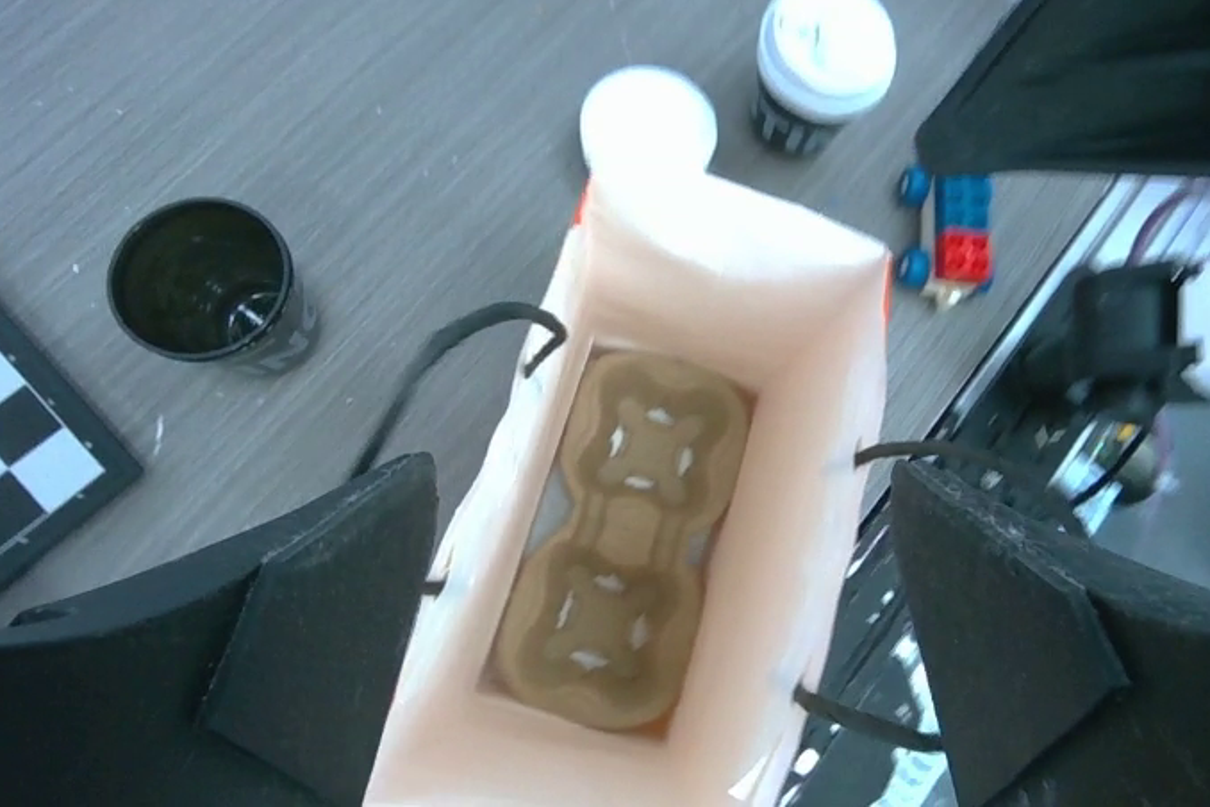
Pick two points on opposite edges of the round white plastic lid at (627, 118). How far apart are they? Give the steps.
Physical size ~ 9.1 cm
Edge pixels: (580, 120), (714, 117)
Size in the image = sqrt((714 - 580)**2 + (120 - 117)**2) = 134 px
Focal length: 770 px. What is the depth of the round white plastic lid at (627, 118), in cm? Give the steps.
Distance from the camera = focal length * physical size / size in the image = 770 * 9.1 / 134 = 52.3 cm
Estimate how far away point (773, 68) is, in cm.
47.1
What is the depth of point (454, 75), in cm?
55.1
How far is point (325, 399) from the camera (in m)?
0.489
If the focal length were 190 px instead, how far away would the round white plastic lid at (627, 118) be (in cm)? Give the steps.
Distance from the camera = focal length * physical size / size in the image = 190 * 9.1 / 134 = 12.9 cm
